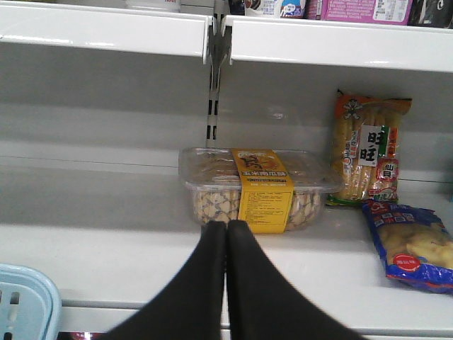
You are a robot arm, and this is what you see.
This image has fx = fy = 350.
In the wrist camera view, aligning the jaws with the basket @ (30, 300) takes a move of 19 cm to the left and 18 cm down.
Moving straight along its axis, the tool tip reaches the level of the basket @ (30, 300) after 17 cm.
